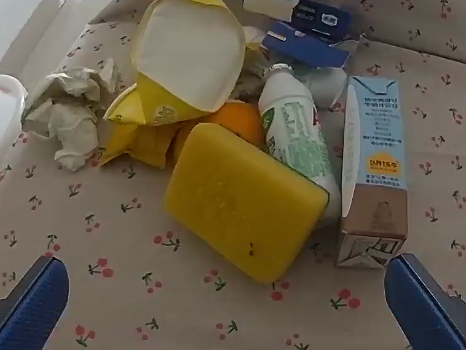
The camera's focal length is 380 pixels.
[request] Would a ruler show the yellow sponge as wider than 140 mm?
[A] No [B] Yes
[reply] [A] No
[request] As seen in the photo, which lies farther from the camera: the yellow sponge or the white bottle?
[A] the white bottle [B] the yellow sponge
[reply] [A] the white bottle
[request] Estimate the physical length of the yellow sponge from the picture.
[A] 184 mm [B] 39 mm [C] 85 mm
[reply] [C] 85 mm
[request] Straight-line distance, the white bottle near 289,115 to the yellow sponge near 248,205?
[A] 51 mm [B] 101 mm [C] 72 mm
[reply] [C] 72 mm
